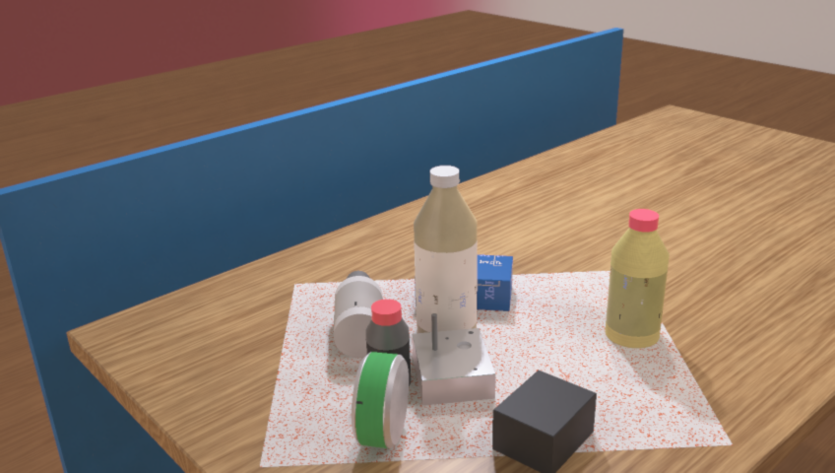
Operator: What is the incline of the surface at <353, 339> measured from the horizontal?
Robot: 90 degrees.
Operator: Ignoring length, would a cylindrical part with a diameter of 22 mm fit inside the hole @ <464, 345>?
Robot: No.
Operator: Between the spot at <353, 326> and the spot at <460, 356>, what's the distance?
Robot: 121 mm.
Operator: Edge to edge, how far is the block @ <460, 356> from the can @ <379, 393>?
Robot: 18 mm.
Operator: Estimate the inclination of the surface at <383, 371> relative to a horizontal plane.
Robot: 16 degrees.
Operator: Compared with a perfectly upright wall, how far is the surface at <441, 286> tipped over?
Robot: 0 degrees.
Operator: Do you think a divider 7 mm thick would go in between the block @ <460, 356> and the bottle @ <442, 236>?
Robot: Yes.
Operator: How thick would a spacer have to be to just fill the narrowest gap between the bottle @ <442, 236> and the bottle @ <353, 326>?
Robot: 36 mm.
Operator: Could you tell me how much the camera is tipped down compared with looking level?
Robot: 26 degrees.
